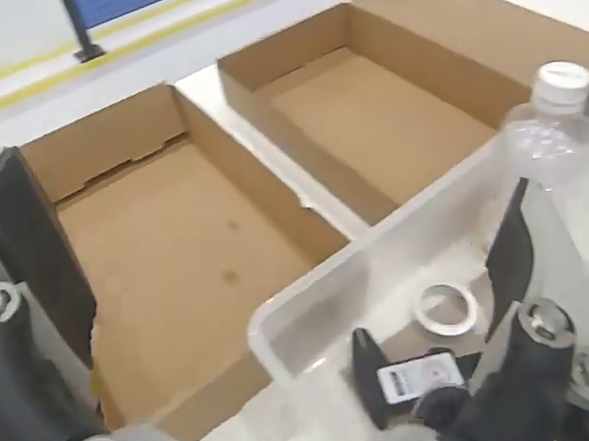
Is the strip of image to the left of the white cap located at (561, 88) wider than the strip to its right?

yes

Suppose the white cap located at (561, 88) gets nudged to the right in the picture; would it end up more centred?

no

